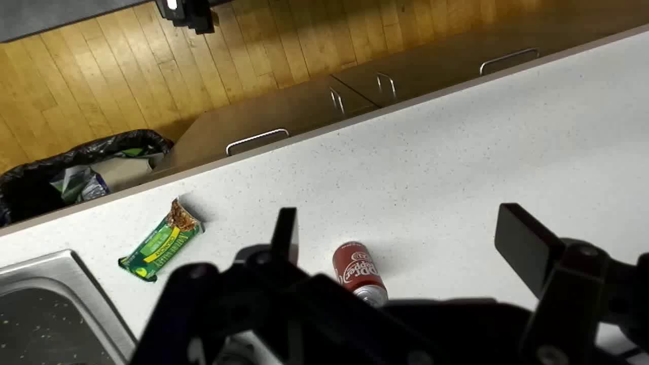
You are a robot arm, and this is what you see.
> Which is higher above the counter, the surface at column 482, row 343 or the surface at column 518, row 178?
The surface at column 482, row 343.
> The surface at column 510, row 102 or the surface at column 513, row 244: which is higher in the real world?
The surface at column 513, row 244.
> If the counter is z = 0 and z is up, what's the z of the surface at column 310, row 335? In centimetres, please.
39.9 centimeters.
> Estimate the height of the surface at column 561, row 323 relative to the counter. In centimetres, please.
41.5 centimeters.
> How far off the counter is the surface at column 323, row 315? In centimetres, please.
40.2 centimeters.
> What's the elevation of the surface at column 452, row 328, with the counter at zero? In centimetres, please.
40.5 centimeters.
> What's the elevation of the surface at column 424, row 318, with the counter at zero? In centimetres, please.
40.0 centimeters.
